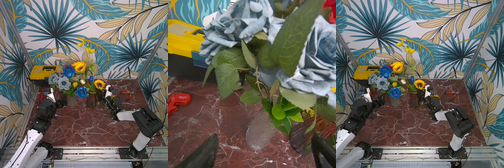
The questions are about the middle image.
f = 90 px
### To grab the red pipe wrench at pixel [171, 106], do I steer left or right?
left

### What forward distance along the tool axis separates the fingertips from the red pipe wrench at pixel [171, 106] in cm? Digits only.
18.8

